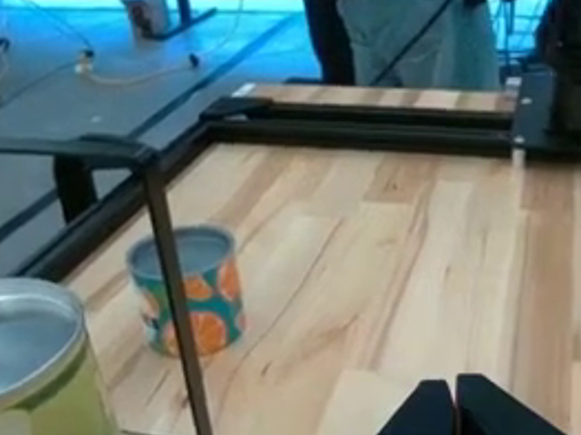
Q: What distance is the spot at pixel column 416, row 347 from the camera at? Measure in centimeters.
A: Approximately 42.1 cm.
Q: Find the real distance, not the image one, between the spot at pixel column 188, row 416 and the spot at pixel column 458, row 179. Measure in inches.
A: Approximately 13.3 in.
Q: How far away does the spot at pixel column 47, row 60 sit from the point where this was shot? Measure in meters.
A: Approximately 4.420 m.
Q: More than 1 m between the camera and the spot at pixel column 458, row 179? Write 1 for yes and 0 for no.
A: 0
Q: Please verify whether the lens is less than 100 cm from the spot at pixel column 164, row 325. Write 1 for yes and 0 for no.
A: 1
